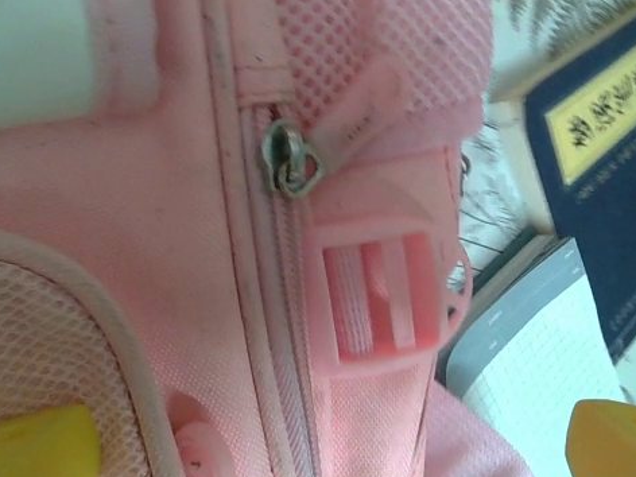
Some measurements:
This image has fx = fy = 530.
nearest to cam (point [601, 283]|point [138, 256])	point [138, 256]
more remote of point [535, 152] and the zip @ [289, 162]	point [535, 152]
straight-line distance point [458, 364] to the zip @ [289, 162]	10.9 cm
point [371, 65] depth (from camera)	10.5 cm
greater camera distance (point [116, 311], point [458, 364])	point [458, 364]
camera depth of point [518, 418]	19.1 cm
